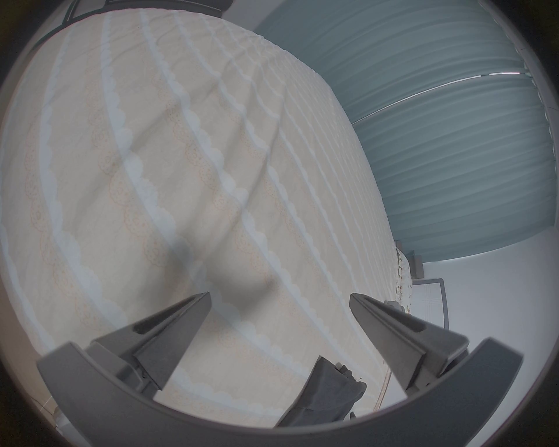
> What's nearer the camera in this picture, the spot at pixel (353, 330) or the spot at pixel (164, 105)? Reply in plain English.
Between the spot at pixel (353, 330) and the spot at pixel (164, 105), the lens is nearest to the spot at pixel (164, 105).
> What's nearer the camera in this picture, the spot at pixel (404, 167) or the spot at pixel (249, 342)? Reply in plain English.
Between the spot at pixel (404, 167) and the spot at pixel (249, 342), the lens is nearest to the spot at pixel (249, 342).
> What's nearer the camera in this picture, the spot at pixel (360, 227) or the spot at pixel (158, 144)? Reply in plain English.
Between the spot at pixel (360, 227) and the spot at pixel (158, 144), the lens is nearest to the spot at pixel (158, 144).
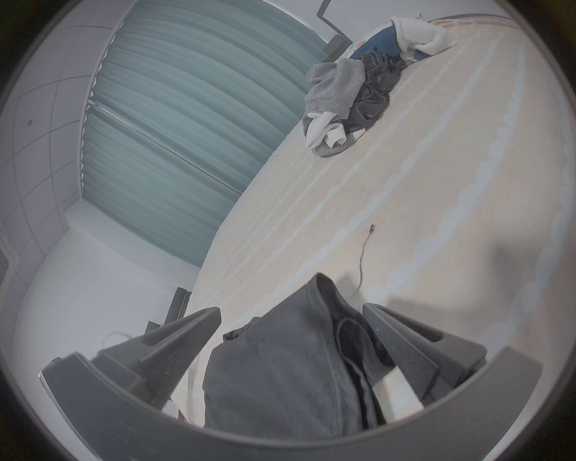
> What's nearer the camera in this picture, the spot at pixel (325, 261) or the spot at pixel (163, 189)? Reply in plain English.
Between the spot at pixel (325, 261) and the spot at pixel (163, 189), the lens is nearest to the spot at pixel (325, 261).
> What's nearer the camera in this picture, the spot at pixel (199, 240) or the spot at pixel (249, 94)? Reply in plain English.
Between the spot at pixel (199, 240) and the spot at pixel (249, 94), the lens is nearest to the spot at pixel (249, 94).
> What's nearer the camera in this picture, the spot at pixel (267, 174) or the spot at pixel (187, 288)? Reply in plain English.
Between the spot at pixel (267, 174) and the spot at pixel (187, 288), the lens is nearest to the spot at pixel (267, 174).
